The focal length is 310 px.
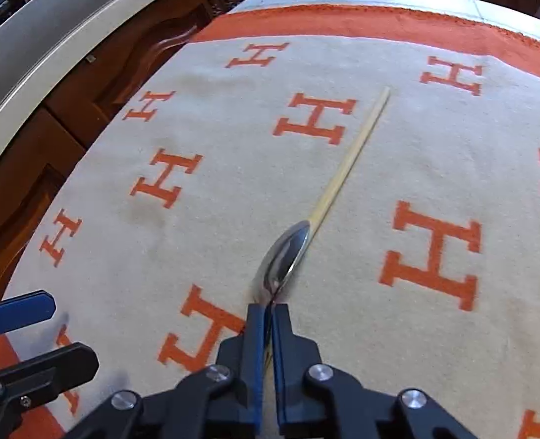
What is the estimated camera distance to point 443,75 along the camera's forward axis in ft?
0.59

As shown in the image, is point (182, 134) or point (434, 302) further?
point (182, 134)

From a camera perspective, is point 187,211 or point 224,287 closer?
point 224,287

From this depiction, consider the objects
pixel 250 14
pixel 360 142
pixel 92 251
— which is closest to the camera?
pixel 360 142

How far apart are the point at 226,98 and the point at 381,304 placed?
0.625 ft

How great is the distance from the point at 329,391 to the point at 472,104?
19.4cm

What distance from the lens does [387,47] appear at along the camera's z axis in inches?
8.41

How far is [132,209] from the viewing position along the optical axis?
195 mm

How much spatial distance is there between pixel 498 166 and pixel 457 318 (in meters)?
0.09

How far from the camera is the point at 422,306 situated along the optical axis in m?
0.11

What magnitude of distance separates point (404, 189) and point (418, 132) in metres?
0.04

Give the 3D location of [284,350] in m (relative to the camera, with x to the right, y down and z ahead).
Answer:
(0.005, 0.041, 0.090)

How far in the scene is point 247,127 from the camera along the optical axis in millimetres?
202

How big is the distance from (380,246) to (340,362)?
0.181 feet

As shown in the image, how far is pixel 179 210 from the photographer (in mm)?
181

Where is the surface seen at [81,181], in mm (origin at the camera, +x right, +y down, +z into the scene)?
(-172, -36, 239)

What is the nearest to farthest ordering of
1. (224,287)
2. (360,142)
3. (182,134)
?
(224,287) < (360,142) < (182,134)

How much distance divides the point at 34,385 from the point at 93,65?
1.358 ft

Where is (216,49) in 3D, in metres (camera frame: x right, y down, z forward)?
(-0.057, -0.187, 0.292)

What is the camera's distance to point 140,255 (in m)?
0.17

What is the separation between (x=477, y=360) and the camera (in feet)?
0.31

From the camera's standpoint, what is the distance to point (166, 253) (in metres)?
0.17

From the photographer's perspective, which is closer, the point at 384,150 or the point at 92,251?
the point at 384,150
